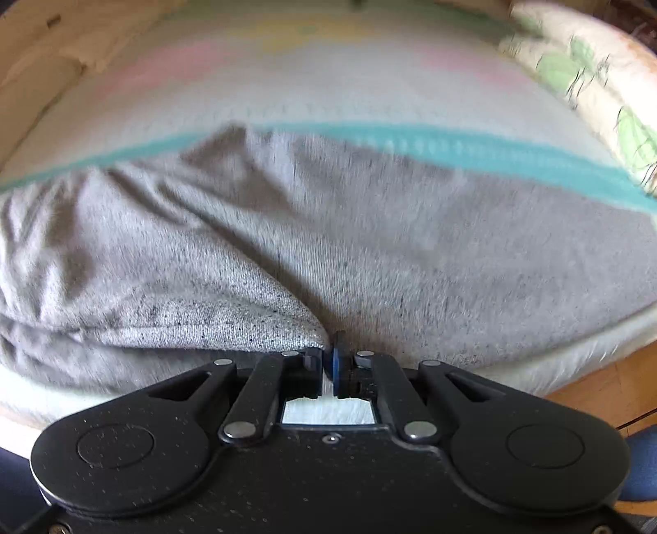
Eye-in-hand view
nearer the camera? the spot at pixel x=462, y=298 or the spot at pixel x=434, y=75 the spot at pixel x=462, y=298
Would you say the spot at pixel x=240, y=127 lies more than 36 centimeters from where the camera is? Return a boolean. false
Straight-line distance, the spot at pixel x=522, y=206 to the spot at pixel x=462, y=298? 13.7 centimeters
